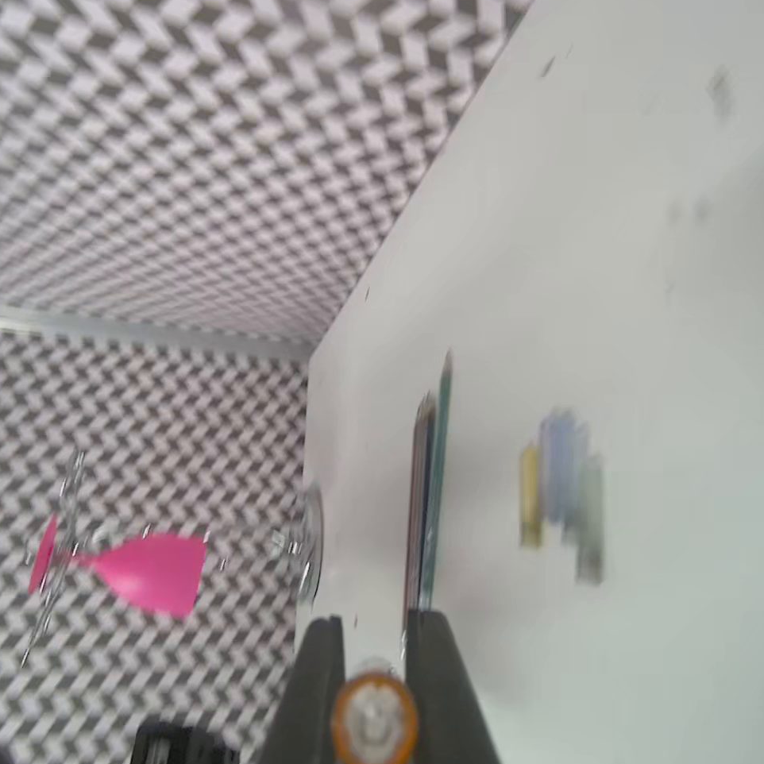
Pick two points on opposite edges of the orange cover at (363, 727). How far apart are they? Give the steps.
Actual size: about 1.1 cm
Endpoints: (331, 727), (418, 727)
Size in pixels = 418 - 331 = 87 px
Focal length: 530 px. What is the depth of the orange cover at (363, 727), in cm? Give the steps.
Distance from the camera = focal length * actual size / size in pixels = 530 * 1.1 / 87 = 6.7 cm
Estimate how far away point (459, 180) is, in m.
0.407
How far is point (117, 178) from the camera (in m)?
0.576
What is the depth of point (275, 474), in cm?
89.3
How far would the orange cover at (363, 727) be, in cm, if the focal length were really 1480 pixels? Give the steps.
Distance from the camera = focal length * actual size / size in pixels = 1480 * 1.1 / 87 = 18.7 cm
